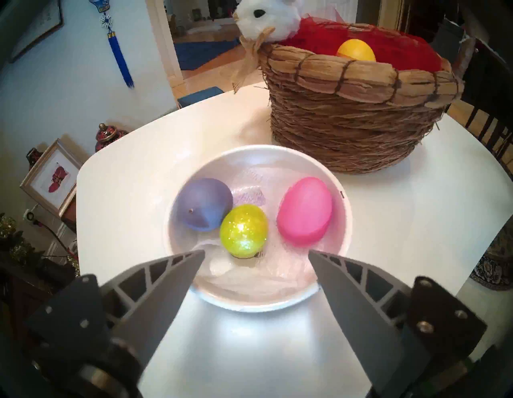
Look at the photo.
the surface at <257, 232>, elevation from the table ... 4.9 cm
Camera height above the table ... 17.1 cm
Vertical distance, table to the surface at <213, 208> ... 5.6 cm
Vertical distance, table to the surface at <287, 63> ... 11.5 cm
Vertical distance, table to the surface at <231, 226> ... 5.4 cm
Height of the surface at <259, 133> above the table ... 0.0 cm
